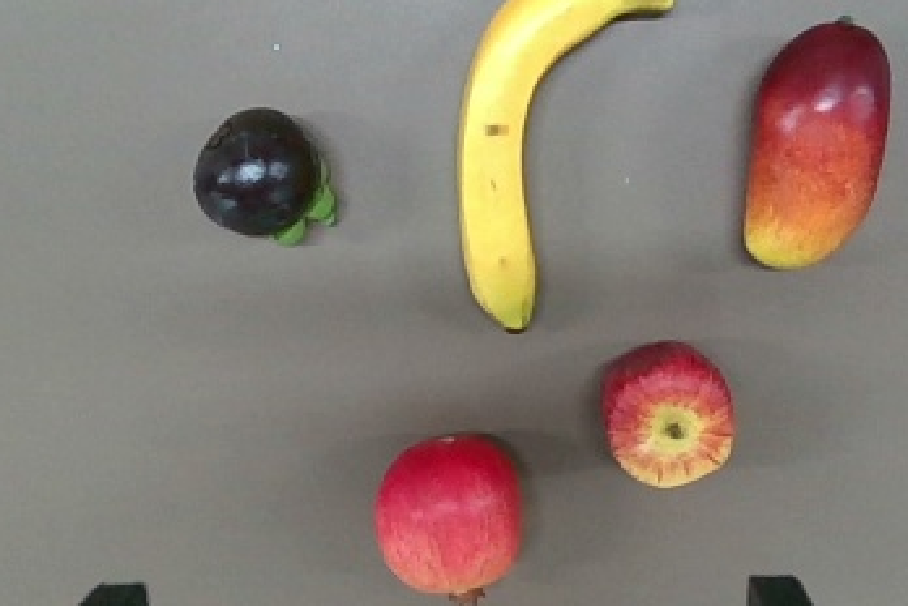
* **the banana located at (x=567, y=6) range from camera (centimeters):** 47.8
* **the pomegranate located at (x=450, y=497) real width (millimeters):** 72
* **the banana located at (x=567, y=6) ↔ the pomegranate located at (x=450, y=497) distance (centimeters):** 24.2
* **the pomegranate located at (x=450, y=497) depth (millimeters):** 490
